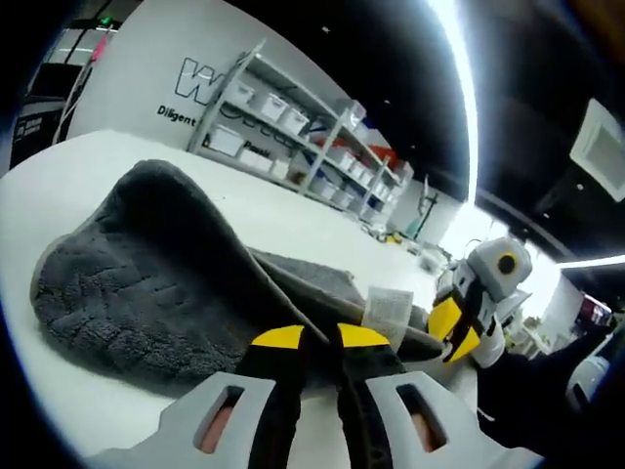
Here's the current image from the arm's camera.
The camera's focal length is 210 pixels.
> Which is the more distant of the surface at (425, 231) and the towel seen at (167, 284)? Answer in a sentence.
Comparing the surface at (425, 231) with the towel seen at (167, 284), the object at greater depth is the surface at (425, 231).
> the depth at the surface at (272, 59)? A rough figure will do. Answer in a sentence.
The surface at (272, 59) has a depth from the camera of 2.0 meters.
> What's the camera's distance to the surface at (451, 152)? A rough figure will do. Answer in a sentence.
In camera coordinates, the surface at (451, 152) has a depth of 3.3 meters.
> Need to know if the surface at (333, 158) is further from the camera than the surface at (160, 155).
yes
